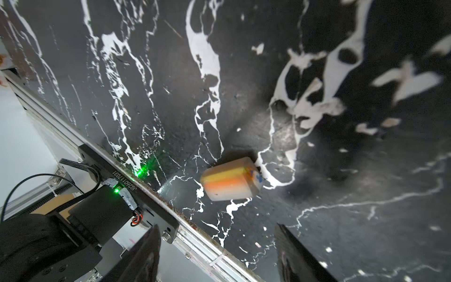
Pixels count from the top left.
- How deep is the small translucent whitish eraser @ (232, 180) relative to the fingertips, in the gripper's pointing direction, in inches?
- 0.7 in
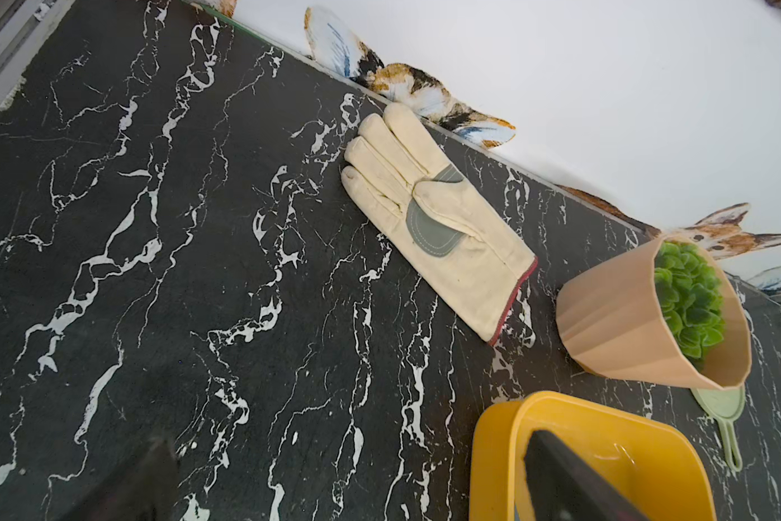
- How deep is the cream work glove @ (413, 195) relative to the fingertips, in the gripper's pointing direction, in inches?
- 12.4 in
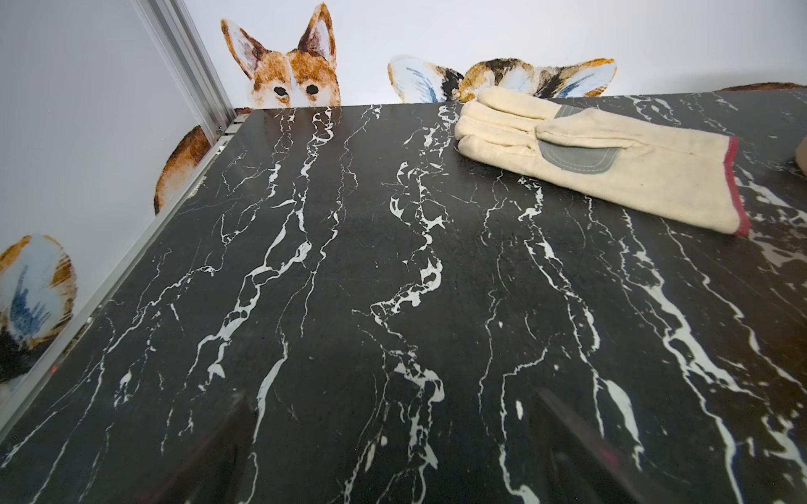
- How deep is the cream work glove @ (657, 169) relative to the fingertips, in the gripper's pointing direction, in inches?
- 7.4 in
